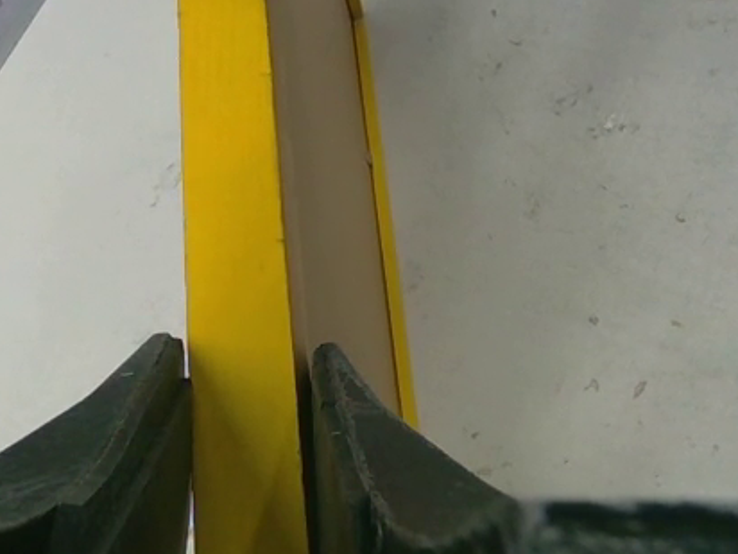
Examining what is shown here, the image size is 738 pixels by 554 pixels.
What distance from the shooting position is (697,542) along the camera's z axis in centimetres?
3.4

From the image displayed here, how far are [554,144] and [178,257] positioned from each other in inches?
10.15

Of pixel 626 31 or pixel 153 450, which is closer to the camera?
pixel 153 450

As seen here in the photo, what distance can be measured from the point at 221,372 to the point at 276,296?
0.016 metres

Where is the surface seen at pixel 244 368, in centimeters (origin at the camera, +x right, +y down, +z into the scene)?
(-2.1, 1.5, 12.8)

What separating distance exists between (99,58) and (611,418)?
457mm

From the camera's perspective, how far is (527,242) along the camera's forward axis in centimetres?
48.2

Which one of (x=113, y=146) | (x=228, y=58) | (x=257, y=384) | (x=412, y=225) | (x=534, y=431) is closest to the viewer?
(x=257, y=384)

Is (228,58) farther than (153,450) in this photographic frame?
Yes

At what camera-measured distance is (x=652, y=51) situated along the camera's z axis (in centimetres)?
50.3

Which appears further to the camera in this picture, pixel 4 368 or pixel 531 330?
pixel 4 368

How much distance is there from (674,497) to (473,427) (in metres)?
0.108

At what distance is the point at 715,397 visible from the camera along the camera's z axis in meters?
0.436

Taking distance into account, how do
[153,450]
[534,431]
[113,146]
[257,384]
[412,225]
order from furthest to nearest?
[113,146] > [412,225] > [534,431] > [257,384] > [153,450]

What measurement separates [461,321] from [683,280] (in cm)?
12.5

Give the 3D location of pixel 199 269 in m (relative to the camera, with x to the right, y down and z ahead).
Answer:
(-0.030, -0.001, 0.135)

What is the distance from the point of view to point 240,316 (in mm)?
131

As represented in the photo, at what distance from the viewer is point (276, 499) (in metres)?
0.120

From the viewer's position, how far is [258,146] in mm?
142

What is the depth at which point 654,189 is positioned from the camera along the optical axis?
476mm

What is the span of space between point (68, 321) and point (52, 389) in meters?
0.049

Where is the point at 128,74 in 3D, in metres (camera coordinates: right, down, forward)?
(-0.189, -0.159, 0.587)

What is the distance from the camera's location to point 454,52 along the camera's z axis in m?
0.532
